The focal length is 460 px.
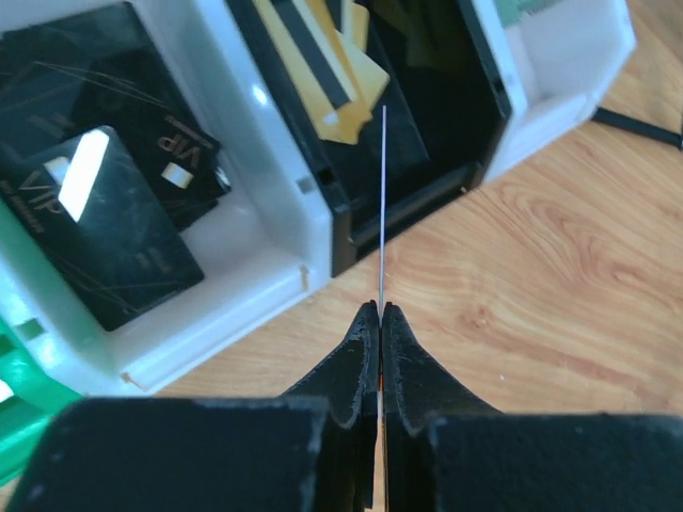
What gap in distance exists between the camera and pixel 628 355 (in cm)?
41.4

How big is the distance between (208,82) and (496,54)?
14.5cm

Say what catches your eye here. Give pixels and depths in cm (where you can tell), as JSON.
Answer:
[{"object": "white bin", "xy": [283, 192], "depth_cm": 21.1}, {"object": "thin card", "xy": [383, 203]}, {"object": "black bin", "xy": [438, 187], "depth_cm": 26.7}]

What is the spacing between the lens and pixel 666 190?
1.391 ft

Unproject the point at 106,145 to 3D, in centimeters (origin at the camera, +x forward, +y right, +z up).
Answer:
(22.3, -10.8, 5.1)

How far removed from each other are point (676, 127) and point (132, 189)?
1.580ft

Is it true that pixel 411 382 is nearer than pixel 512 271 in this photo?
Yes

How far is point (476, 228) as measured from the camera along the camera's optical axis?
1.097 feet

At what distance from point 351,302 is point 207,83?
150 millimetres

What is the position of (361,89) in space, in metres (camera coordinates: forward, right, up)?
(0.282, 0.013, 0.102)

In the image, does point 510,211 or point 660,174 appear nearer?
point 510,211

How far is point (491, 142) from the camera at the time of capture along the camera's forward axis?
0.848ft

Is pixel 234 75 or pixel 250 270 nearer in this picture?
pixel 234 75

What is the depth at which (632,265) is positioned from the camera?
40.9 centimetres

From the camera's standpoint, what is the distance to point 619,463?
30 mm

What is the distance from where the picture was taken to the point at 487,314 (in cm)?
34.2

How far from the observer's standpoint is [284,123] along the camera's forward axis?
195mm

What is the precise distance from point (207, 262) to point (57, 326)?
9.3 cm
